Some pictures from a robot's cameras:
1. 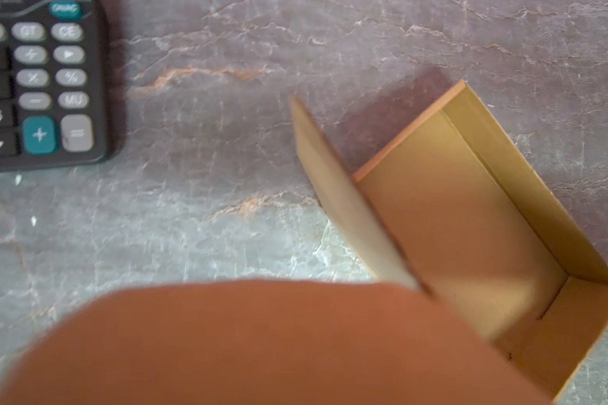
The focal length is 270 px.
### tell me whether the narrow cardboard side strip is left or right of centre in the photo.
Right.

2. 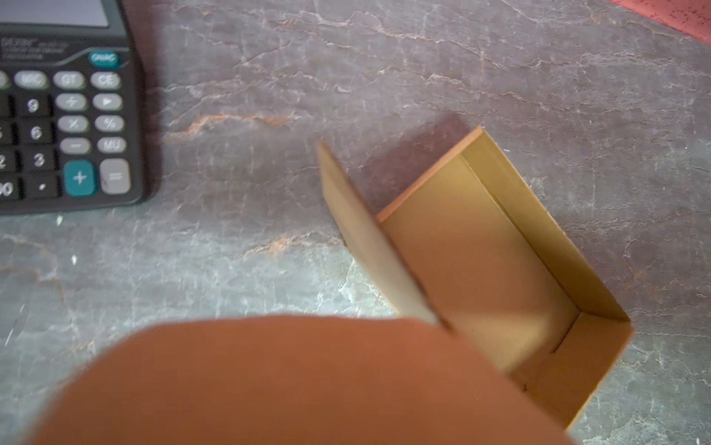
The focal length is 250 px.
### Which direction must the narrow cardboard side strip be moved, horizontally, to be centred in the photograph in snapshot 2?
Left.

